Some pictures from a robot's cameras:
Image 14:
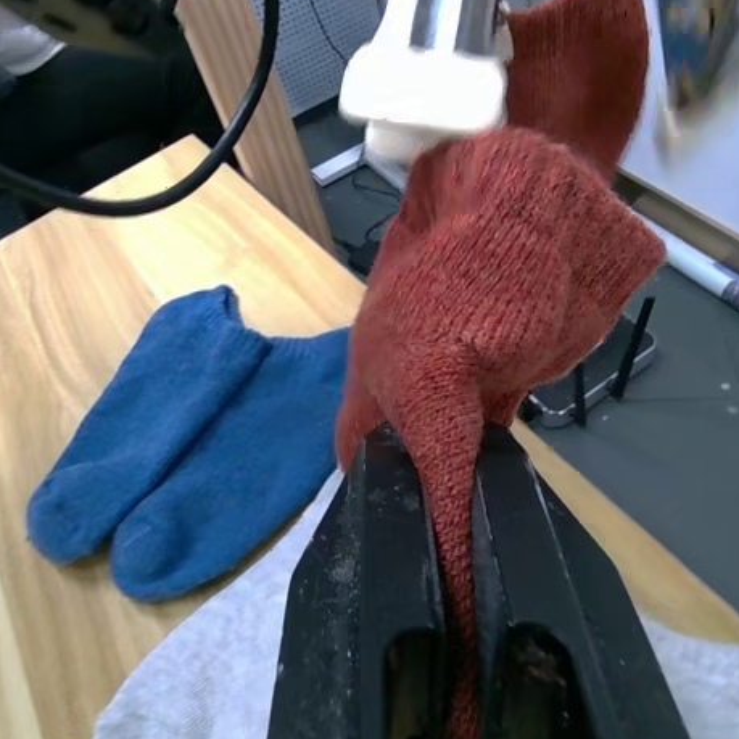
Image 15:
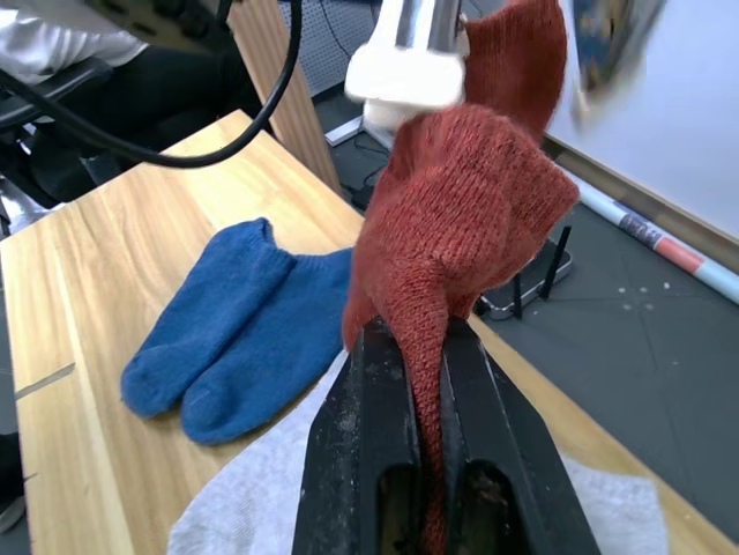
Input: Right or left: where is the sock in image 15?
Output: left
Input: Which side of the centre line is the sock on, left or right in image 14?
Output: left
